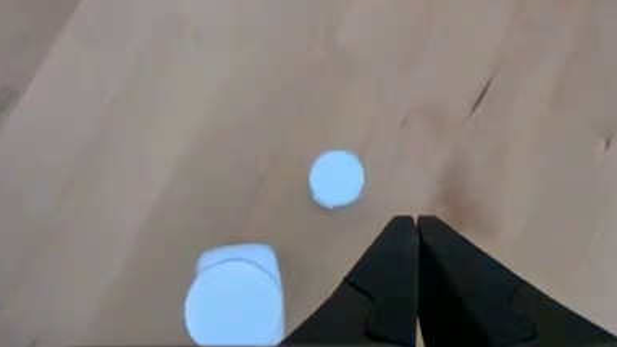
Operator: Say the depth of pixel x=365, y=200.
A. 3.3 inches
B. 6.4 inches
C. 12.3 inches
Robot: C.
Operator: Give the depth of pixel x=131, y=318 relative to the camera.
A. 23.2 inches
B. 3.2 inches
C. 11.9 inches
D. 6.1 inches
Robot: C.
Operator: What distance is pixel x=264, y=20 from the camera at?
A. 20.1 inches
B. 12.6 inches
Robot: B.
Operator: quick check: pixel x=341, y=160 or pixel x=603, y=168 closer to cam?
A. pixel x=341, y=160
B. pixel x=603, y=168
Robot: A.
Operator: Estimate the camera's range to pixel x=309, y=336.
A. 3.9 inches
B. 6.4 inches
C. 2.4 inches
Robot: C.
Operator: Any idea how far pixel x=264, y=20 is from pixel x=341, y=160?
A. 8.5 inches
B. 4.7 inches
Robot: B.
